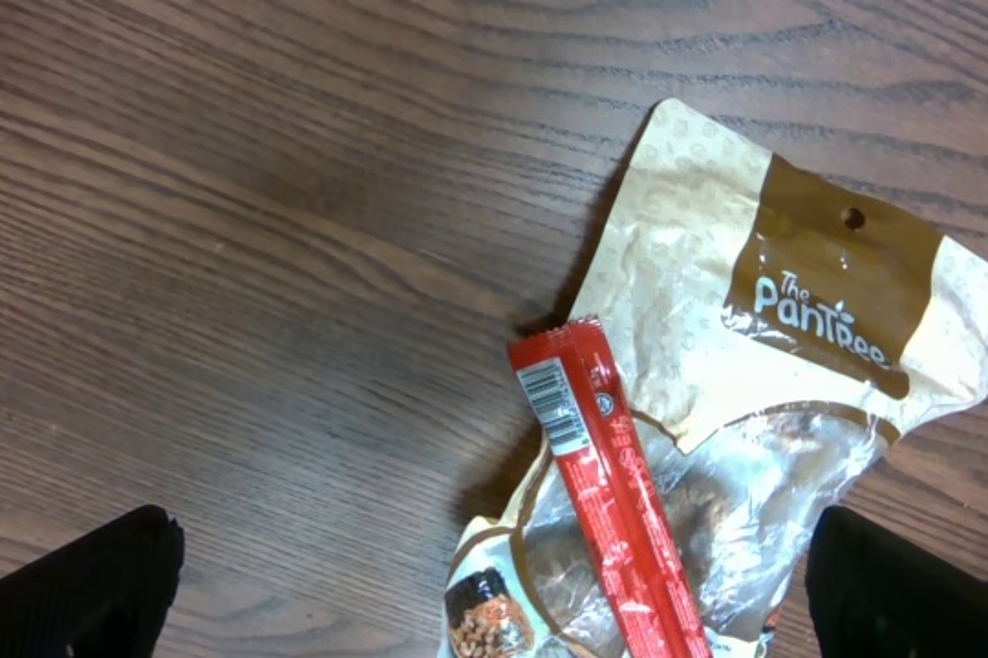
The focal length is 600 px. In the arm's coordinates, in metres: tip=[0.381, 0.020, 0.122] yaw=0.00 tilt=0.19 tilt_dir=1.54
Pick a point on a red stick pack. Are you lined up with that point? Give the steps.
Red stick pack: at (568, 375)
Spot straight below the gripper: (479, 332)
Gap right in the picture ≈ 0.030 m
Gap up in the picture ≈ -0.010 m
Picture right, in the arm's axes = (cos(yaw), sin(yaw)) = (cos(0.00), sin(0.00)) = (1.000, 0.000)
Picture up, in the arm's axes = (-sin(yaw), cos(yaw)) = (0.000, 1.000)
Move = gap right * picture right + gap up * picture up = 0.030 * (1.000, 0.000) + (-0.010) * (0.000, 1.000) = (0.030, -0.010) m
Target = tip + move = (0.381, 0.020) + (0.030, -0.010) = (0.411, 0.010) m
Distance to move = sqrt(0.030^2 + (-0.010)^2) = 0.032 m
Lined up (within 0.02 m)? 0.032 >= 0.02, so no
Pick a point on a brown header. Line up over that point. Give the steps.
Brown header: at (833, 267)
Spot straight below the gripper: (479, 332)
Gap right in the picture ≈ 0.116 m
Gap up in the picture ≈ 0.028 m
Picture right, in the arm's axes = (cos(yaw), sin(yaw)) = (cos(0.00), sin(0.00)) = (1.000, 0.000)
Picture up, in the arm's axes = (-sin(yaw), cos(yaw)) = (0.000, 1.000)
Move = gap right * picture right + gap up * picture up = 0.116 * (1.000, 0.000) + 0.028 * (0.000, 1.000) = (0.116, 0.028) m
Target = tip + move = (0.381, 0.020) + (0.116, 0.028) = (0.497, 0.048) m
Distance to move = sqrt(0.116^2 + 0.028^2) = 0.119 m
Lined up already (within 0.02 m)? 0.119 >= 0.02, so no
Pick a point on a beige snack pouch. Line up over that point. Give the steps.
Beige snack pouch: at (807, 320)
Spot straight below the gripper: (479, 332)
Gap right in the picture ≈ 0.107 m
Gap up in the picture ≈ 0.012 m
Picture right, in the arm's axes = (cos(yaw), sin(yaw)) = (cos(0.00), sin(0.00)) = (1.000, 0.000)
Picture up, in the arm's axes = (-sin(yaw), cos(yaw)) = (0.000, 1.000)
Move = gap right * picture right + gap up * picture up = 0.107 * (1.000, 0.000) + 0.012 * (0.000, 1.000) = (0.107, 0.012) m
Target = tip + move = (0.381, 0.020) + (0.107, 0.012) = (0.488, 0.032) m
Distance to move = sqrt(0.107^2 + 0.012^2) = 0.108 m
Lined up already (within 0.02 m)? 0.108 >= 0.02, so no
